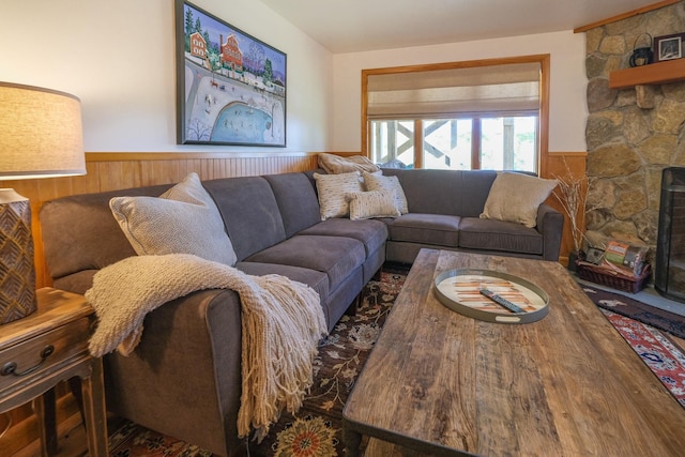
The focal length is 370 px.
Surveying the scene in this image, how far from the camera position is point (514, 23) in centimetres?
321

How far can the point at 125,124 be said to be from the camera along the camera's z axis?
1807 mm

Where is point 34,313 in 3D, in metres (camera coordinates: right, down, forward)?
(-0.85, 0.23, 1.03)

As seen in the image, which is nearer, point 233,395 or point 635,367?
point 635,367

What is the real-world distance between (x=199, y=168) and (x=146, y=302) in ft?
4.76

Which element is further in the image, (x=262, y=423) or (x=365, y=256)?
(x=365, y=256)

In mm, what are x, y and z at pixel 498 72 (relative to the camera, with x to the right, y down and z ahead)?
(1527, -1532, 3652)

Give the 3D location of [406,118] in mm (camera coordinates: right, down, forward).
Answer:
(688, -1191, 4023)

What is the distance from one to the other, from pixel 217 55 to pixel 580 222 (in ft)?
11.0

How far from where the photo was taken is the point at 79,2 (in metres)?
1.55

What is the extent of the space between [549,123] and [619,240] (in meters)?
1.21

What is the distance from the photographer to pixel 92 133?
1.65 metres

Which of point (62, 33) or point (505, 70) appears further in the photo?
point (505, 70)

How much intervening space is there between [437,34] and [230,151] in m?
2.31

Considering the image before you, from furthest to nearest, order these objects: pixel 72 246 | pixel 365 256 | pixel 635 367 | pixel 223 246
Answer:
pixel 365 256 > pixel 223 246 > pixel 72 246 > pixel 635 367

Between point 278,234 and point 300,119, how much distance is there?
1544mm

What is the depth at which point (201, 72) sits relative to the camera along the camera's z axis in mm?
2209

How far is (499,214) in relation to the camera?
3137 millimetres

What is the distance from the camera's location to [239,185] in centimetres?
222

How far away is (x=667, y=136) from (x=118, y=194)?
3.75m

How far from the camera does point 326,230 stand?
2605 millimetres

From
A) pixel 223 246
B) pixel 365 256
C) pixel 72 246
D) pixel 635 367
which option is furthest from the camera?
pixel 365 256

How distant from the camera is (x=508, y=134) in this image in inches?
149
